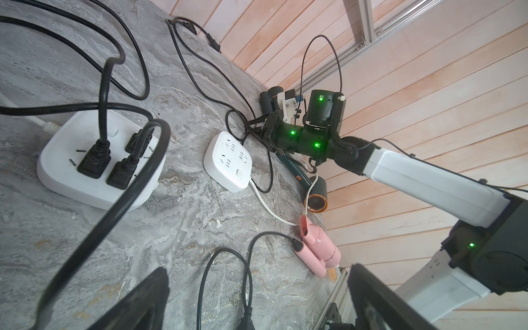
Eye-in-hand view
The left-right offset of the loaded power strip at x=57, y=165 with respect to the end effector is 7.0 inches to the left.
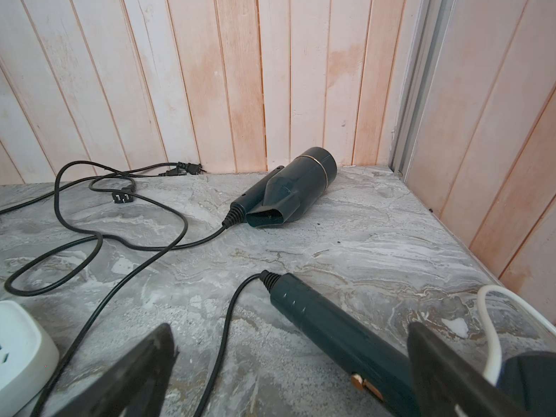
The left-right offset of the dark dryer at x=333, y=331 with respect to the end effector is 1.3 inches to the right.
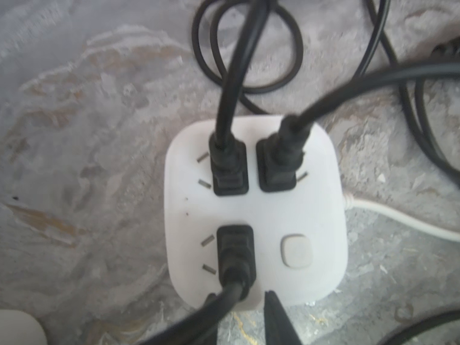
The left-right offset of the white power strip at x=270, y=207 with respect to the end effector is 0.6 inches to the right.
